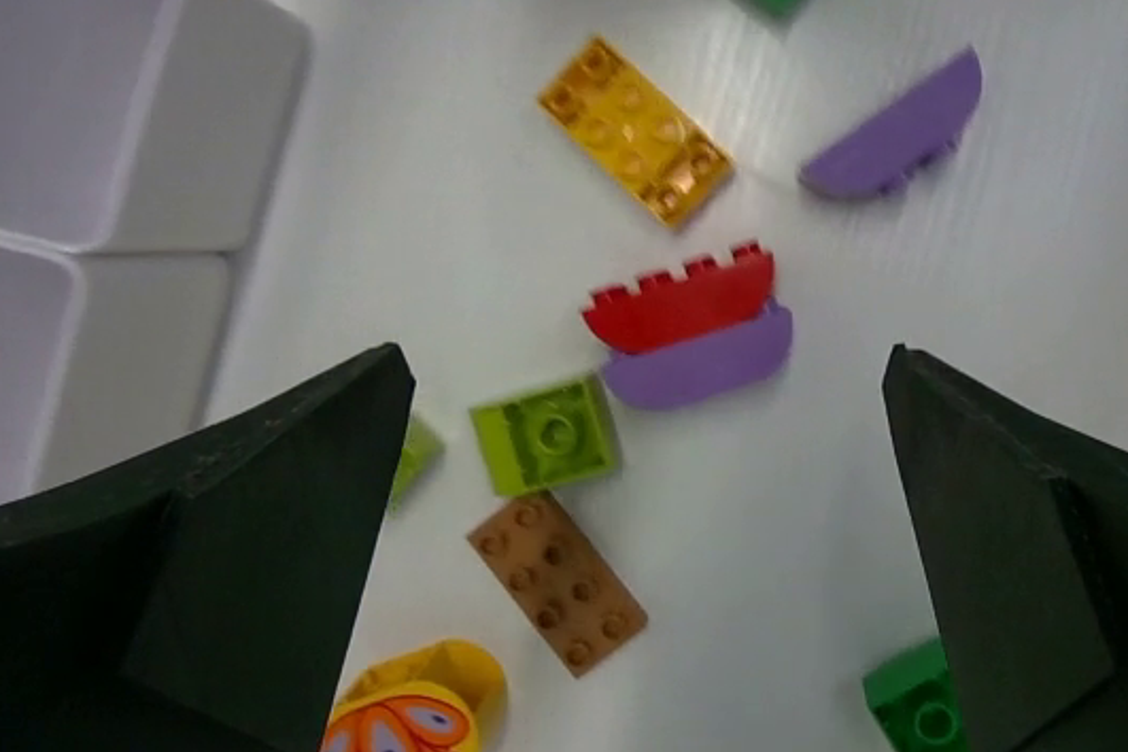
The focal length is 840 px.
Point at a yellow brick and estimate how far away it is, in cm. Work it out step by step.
Location: (623, 122)
Edges: (567, 69), (705, 199)
Size in pixels = √((705 - 567)² + (199 - 69)²) = 190 px
Actual size ≈ 6.3 cm
Distance = focal length × actual size / size in pixels = 840 × 6.3 / 190 = 27.9 cm
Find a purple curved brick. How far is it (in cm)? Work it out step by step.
Location: (874, 160)
Edges: (826, 194), (980, 84)
Size in pixels = √((980 - 826)² + (194 - 84)²) = 189 px
Actual size ≈ 5.7 cm
Distance = focal length × actual size / size in pixels = 840 × 5.7 / 189 = 25.3 cm
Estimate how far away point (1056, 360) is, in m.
0.28
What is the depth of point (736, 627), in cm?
29.0
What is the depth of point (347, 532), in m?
0.12
